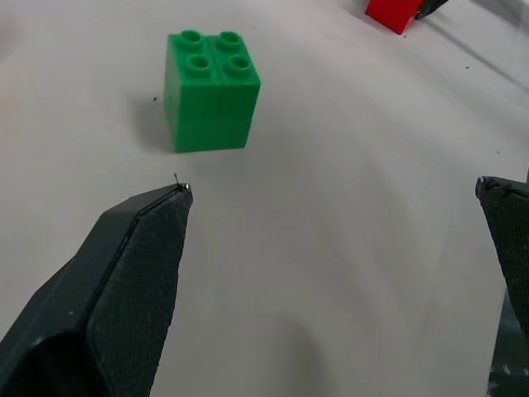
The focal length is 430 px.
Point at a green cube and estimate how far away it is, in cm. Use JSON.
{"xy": [212, 91], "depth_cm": 15.8}
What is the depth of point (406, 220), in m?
0.186
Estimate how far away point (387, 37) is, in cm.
28.9
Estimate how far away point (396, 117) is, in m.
0.233
